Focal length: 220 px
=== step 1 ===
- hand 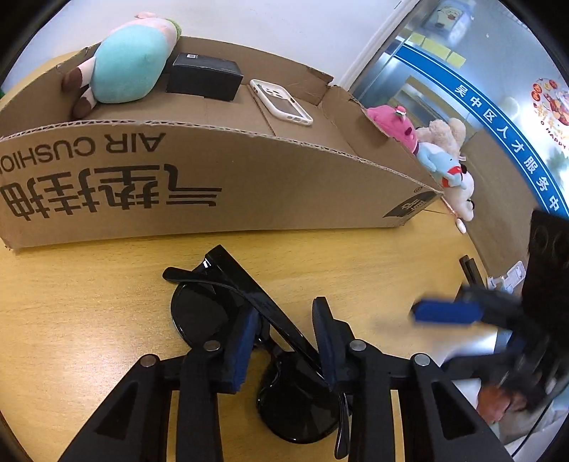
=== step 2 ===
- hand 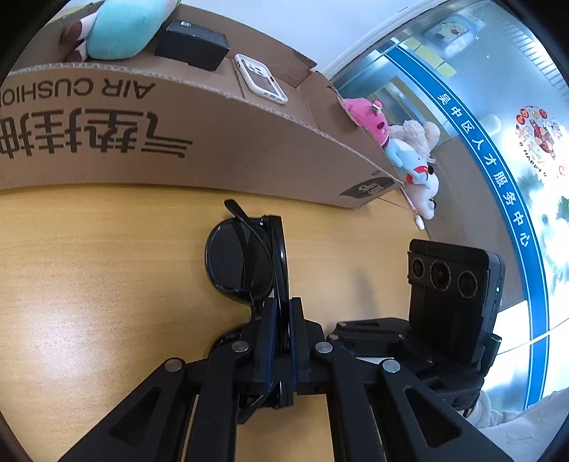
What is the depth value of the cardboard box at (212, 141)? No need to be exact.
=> 11cm
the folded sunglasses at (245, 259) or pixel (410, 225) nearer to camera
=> the folded sunglasses at (245, 259)
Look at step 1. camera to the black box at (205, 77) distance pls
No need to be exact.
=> 21cm
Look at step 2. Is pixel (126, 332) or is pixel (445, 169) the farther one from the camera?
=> pixel (445, 169)
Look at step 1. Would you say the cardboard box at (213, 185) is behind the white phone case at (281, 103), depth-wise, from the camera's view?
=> no
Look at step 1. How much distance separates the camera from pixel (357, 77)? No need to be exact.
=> 84cm
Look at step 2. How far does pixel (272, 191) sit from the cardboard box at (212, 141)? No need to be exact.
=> 9cm
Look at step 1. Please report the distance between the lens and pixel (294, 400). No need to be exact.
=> 10cm
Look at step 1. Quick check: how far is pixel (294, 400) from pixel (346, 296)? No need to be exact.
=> 10cm
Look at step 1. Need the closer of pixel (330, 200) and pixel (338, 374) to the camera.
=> pixel (338, 374)
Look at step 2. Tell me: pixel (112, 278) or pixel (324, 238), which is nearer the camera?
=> pixel (112, 278)
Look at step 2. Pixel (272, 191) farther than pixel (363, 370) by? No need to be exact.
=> 12cm
